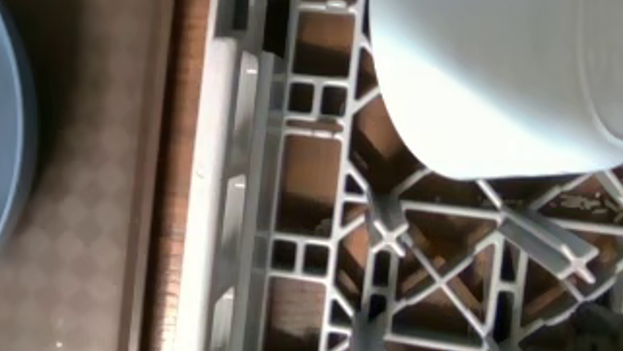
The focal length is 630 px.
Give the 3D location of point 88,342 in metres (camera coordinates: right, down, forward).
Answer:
(-0.106, 0.079, 0.295)

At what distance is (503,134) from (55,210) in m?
0.210

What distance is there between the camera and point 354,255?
27.5 cm

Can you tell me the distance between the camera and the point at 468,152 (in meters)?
0.186

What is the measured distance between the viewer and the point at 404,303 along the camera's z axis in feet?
0.874

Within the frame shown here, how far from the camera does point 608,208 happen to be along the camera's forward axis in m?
0.266

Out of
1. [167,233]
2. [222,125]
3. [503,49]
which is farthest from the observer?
[167,233]

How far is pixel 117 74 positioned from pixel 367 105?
4.57 inches

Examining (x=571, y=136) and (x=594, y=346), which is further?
(x=571, y=136)

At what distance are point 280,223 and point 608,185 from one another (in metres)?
0.131

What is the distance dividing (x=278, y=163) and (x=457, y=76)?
4.75 inches

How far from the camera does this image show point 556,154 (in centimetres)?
18.0

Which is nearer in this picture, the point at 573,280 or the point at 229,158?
the point at 229,158

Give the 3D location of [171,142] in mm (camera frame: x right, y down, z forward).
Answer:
(-65, -15, 286)

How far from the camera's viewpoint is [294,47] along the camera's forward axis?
0.268 metres

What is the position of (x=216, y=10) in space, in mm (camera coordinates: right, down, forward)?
(-29, -49, 183)

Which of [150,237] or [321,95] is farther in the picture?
[150,237]

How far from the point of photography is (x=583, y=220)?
264mm

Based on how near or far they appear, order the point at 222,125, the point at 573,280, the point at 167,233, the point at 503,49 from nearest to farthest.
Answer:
the point at 503,49, the point at 222,125, the point at 573,280, the point at 167,233

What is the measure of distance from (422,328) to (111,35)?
18.9 cm

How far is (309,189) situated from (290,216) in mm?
15

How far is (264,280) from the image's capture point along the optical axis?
0.272m

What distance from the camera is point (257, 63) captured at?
0.670 feet
